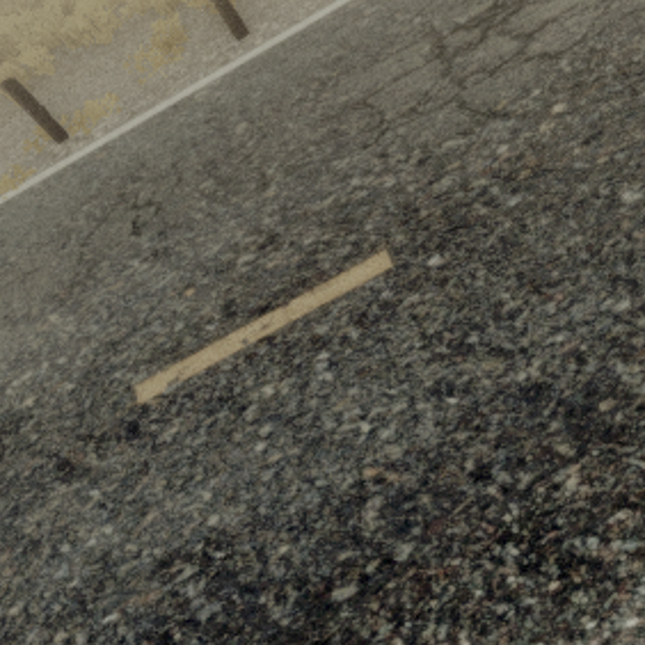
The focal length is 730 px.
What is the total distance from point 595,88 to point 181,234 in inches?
148

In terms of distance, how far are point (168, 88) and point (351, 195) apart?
367 centimetres

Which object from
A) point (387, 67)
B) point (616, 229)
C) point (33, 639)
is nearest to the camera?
point (616, 229)

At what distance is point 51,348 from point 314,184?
2.73m

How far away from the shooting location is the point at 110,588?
17.1 ft

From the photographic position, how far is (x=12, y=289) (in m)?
7.31

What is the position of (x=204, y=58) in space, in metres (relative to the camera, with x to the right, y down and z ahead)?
(-1.43, -3.21, 8.43)

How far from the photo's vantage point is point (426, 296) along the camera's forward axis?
17.1 ft

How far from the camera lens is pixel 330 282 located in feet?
18.5

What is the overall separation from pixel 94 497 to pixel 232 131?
357 cm

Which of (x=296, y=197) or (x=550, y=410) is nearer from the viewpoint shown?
(x=550, y=410)

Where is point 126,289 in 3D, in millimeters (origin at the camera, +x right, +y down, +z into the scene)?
(-1736, -337, 6571)

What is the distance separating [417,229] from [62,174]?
4.60 metres

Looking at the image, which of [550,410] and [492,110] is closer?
[550,410]

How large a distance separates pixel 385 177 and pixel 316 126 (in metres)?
1.10

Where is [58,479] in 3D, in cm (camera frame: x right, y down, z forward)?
(-198, 111, 584)

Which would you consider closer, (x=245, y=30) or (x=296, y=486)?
(x=296, y=486)

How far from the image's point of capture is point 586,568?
412cm

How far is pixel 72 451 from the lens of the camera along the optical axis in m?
5.91

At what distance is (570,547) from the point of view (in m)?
4.19

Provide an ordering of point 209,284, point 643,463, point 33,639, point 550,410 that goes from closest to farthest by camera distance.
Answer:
point 643,463, point 550,410, point 33,639, point 209,284

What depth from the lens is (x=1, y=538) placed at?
580cm

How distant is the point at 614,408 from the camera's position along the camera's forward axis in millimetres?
4373
